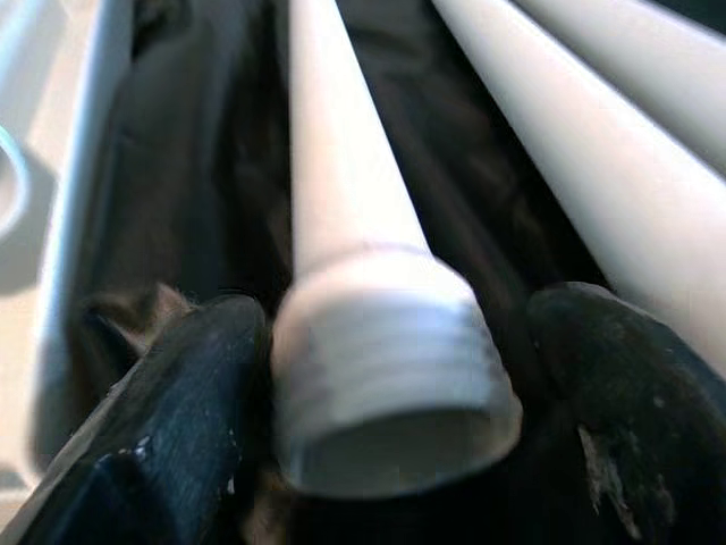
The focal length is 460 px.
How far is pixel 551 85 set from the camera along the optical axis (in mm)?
142

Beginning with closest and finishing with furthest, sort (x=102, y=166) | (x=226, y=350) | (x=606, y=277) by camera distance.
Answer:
(x=226, y=350)
(x=606, y=277)
(x=102, y=166)

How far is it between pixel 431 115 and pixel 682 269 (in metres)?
0.11

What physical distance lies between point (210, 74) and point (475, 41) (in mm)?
107

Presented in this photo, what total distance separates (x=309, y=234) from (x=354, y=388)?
4.5 centimetres

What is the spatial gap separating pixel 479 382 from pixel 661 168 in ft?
0.24

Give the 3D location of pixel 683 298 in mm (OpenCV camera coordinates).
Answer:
(63, 6, 90)

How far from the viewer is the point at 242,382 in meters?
0.08

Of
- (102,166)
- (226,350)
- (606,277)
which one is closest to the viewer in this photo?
(226,350)

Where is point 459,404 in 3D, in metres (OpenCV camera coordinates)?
(0.016, 0.023, 0.076)

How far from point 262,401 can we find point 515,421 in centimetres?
4.8

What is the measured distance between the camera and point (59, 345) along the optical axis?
103mm

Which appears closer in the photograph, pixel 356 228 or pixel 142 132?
pixel 356 228

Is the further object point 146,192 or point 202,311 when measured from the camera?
point 146,192

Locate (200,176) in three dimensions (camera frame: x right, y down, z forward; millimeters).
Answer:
(-50, -27, 139)

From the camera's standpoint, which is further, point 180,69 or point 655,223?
point 180,69

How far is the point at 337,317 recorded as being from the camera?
0.271ft

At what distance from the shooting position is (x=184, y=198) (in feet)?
0.43

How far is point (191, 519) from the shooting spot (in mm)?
62

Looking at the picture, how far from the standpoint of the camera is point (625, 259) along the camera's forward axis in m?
0.10

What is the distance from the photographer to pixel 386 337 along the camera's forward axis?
7.8 centimetres

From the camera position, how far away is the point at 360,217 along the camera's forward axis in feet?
0.35

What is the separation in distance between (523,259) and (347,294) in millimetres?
64
